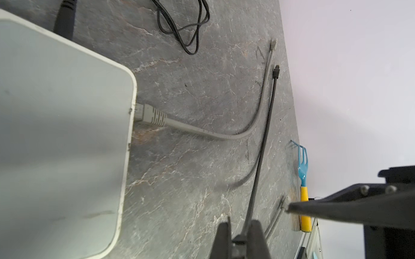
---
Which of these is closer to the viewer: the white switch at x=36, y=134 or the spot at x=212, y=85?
The white switch at x=36, y=134
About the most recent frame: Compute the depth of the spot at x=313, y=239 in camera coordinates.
~22.4 in
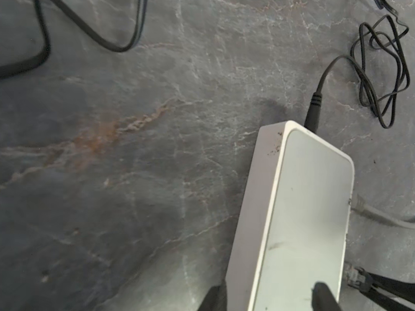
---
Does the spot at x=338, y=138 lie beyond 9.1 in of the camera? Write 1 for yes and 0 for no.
0
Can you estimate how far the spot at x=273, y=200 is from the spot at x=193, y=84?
~2.6 in
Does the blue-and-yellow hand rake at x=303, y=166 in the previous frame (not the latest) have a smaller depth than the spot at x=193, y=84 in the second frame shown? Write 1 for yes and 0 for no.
0
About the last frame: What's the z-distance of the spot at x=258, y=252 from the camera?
~4.6 in
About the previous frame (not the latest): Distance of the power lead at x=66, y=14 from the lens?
~4.7 in
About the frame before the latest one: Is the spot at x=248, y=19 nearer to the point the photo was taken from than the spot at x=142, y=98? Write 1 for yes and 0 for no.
0
